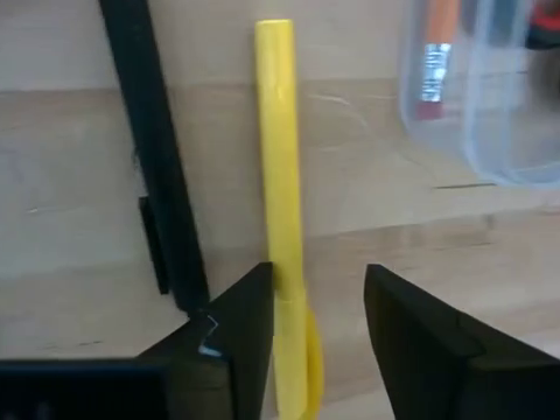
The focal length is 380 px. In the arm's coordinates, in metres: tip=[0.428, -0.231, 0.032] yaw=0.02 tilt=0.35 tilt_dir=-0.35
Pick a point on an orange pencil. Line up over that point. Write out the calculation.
Orange pencil: pixel (440, 41)
Going straight down, the gripper lands at: (309, 264)
Offset right in the image ≈ 0.042 m
Offset up in the image ≈ 0.062 m
Image right, in the arm's axes = (cos(yaw), sin(yaw)) = (cos(0.02), sin(0.02)) = (1.000, 0.020)
Image up, in the arm's axes = (-sin(yaw), cos(yaw)) = (-0.020, 1.000)
Move = offset right · image right + offset up · image up = 0.042 · (1.000, 0.020) + 0.062 · (-0.020, 1.000) = (0.041, 0.063) m
Goal = tip + move = (0.428, -0.231) + (0.041, 0.063) = (0.469, -0.168) m
Length of the move = √(0.041² + 0.063²) = 0.075 m
Already lined up (within 0.02 m)? 0.075 ≥ 0.02, so no
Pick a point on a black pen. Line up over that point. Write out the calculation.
Black pen: pixel (156, 165)
Going straight down, the gripper lands at: (309, 264)
Offset right in the image ≈ -0.040 m
Offset up in the image ≈ 0.035 m
Image right, in the arm's axes = (cos(yaw), sin(yaw)) = (cos(0.02), sin(0.02)) = (1.000, 0.020)
Image up, in the arm's axes = (-sin(yaw), cos(yaw)) = (-0.020, 1.000)
Move = offset right · image right + offset up · image up = -0.040 · (1.000, 0.020) + 0.035 · (-0.020, 1.000) = (-0.041, 0.034) m
Goal = tip + move = (0.428, -0.231) + (-0.041, 0.034) = (0.387, -0.197) m
Length of the move = √((-0.041)² + 0.034²) = 0.053 m
Already lined up (within 0.02 m)? 0.053 ≥ 0.02, so no
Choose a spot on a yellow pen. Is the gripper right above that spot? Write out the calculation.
Yellow pen: pixel (280, 165)
Going straight down, the gripper lands at: (309, 264)
Offset right in the image ≈ -0.008 m
Offset up in the image ≈ 0.032 m
Image right, in the arm's axes = (cos(yaw), sin(yaw)) = (cos(0.02), sin(0.02)) = (1.000, 0.020)
Image up, in the arm's axes = (-sin(yaw), cos(yaw)) = (-0.020, 1.000)
Move = offset right · image right + offset up · image up = -0.008 · (1.000, 0.020) + 0.032 · (-0.020, 1.000) = (-0.009, 0.032) m
Goal = tip + move = (0.428, -0.231) + (-0.009, 0.032) = (0.419, -0.199) m
Length of the move = √((-0.009)² + 0.032²) = 0.033 m
Lined up (within 0.02 m)? 0.033 ≥ 0.02, so no
